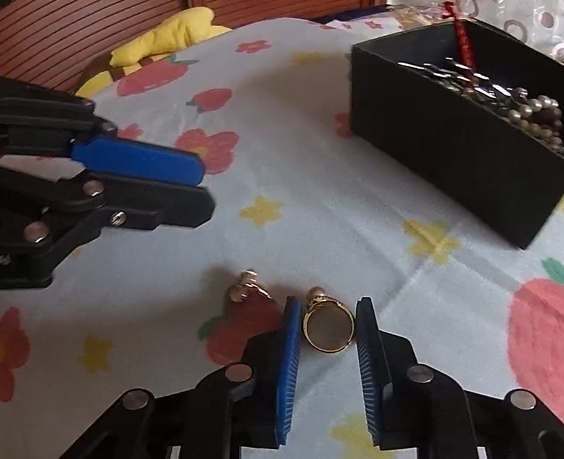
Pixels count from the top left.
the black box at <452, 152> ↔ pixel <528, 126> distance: 6 centimetres.
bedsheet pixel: <468, 328>
